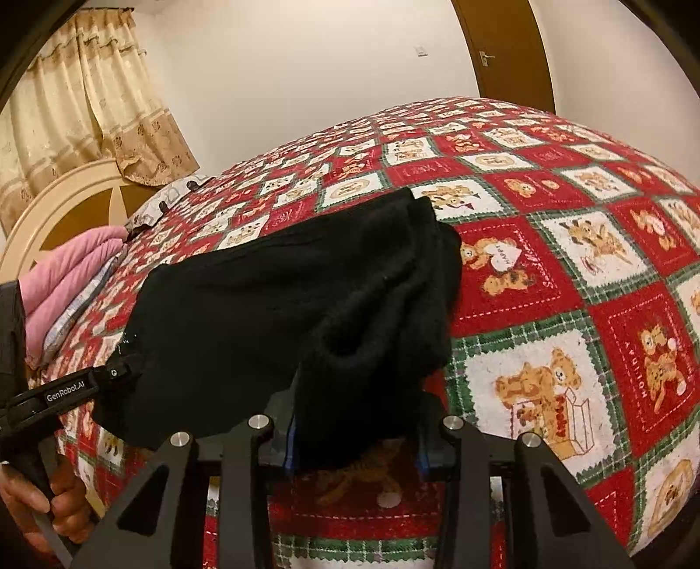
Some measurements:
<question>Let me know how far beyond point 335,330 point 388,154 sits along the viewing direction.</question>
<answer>29.5 cm</answer>
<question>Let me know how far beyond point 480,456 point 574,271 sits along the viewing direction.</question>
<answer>6.9 cm</answer>
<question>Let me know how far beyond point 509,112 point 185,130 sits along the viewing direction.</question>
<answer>98.7 cm</answer>
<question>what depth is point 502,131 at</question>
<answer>37.7 cm</answer>
